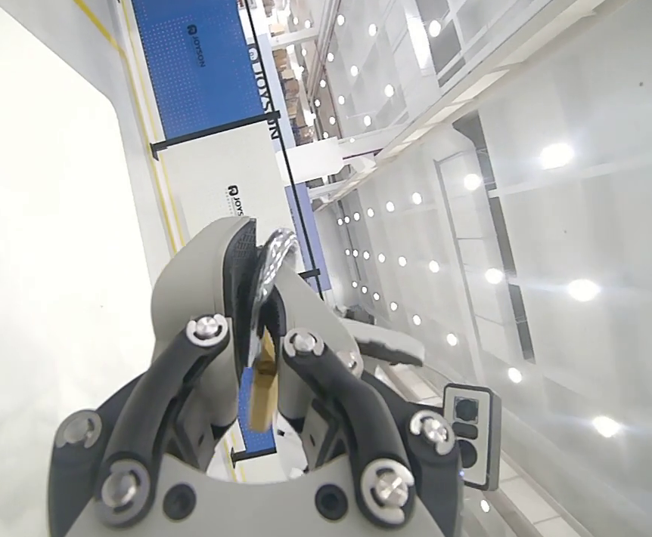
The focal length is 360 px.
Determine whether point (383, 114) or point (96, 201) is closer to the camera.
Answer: point (96, 201)
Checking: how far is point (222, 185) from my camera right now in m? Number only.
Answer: 3.17
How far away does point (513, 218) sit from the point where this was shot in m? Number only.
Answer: 7.88
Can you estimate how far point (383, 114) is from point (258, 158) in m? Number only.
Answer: 7.48
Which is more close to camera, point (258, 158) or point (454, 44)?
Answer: point (258, 158)
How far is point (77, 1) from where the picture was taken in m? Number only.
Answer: 1.98
